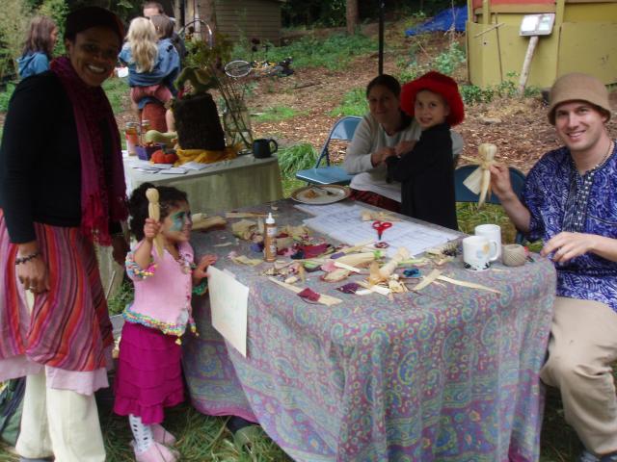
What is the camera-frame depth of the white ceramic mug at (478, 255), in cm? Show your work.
Edge pixels: (478, 235), (478, 271)
Actual size parallel to the image plane ≈ 12.0 cm
Apparent size = 271 − 235 = 36 px
Focal length ≈ 570 px
Distance = focal length × actual size ÷ apparent size = 570 × 12.0 ÷ 36 = 190.0 cm
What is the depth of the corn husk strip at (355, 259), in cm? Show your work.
Edge pixels: (335, 261), (375, 258)
Actual size parallel to the image plane ≈ 14.5 cm
Apparent size = √((375 − 335)² + (261 − 258)²) = 40 px
Distance = focal length × actual size ÷ apparent size = 570 × 14.5 ÷ 40 = 206.6 cm
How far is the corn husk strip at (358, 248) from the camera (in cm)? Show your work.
Edge pixels: (338, 251), (374, 245)
Actual size parallel to the image plane ≈ 14.1 cm
Apparent size = √((374 − 338)² + (251 − 245)²) = 36 px
Distance = focal length × actual size ÷ apparent size = 570 × 14.1 ÷ 36 = 223.2 cm
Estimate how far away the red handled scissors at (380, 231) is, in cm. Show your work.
Edge pixels: (391, 223), (378, 240)
Actual size parallel to the image plane ≈ 9.3 cm
Apparent size = √((391 − 378)² + (240 − 223)²) = 21 px
Distance = focal length × actual size ÷ apparent size = 570 × 9.3 ÷ 21 = 252.4 cm
